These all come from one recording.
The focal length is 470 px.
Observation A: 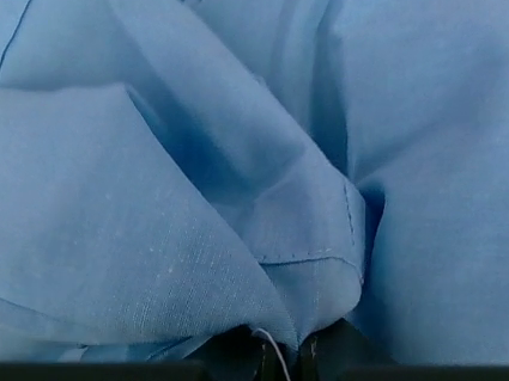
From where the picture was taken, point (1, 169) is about thirteen centimetres away.
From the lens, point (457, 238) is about twelve centimetres away.
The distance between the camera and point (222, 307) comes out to nine centimetres.
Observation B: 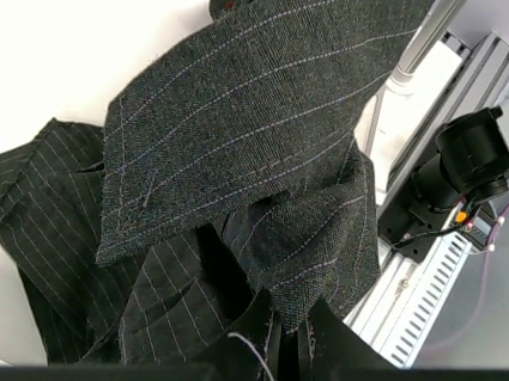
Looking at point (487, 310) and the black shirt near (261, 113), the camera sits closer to the black shirt near (261, 113).
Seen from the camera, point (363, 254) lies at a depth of fifteen centimetres.
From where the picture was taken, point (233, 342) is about nine centimetres away.
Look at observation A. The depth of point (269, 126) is thirteen centimetres.
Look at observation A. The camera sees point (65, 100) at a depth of fourteen centimetres.
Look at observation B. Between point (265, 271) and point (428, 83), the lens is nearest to point (265, 271).
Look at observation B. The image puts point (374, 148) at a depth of fifty-seven centimetres.
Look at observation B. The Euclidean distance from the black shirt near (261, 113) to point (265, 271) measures four centimetres.
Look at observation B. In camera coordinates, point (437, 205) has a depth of fifty-four centimetres.
